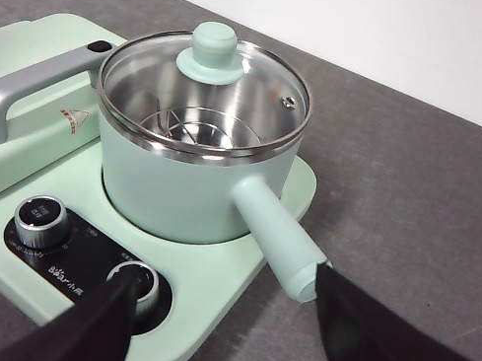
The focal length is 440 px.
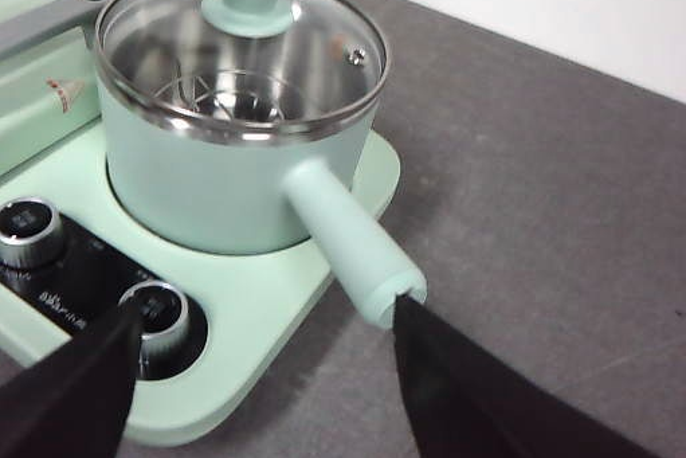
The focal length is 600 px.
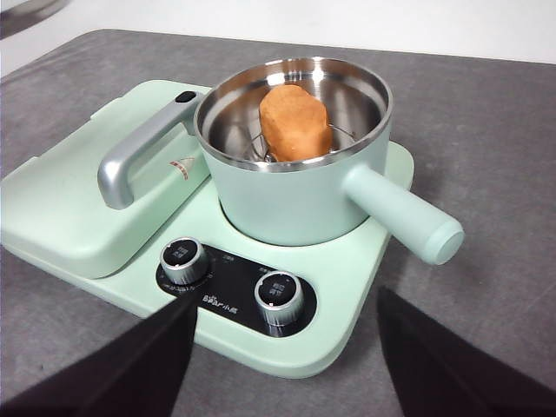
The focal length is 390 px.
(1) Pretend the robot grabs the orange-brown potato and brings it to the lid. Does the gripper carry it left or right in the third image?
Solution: left
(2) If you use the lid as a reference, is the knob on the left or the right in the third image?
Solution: right
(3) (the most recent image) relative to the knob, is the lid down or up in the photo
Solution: up
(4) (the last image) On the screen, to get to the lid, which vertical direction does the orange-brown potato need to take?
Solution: down
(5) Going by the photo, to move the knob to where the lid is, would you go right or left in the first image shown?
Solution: right
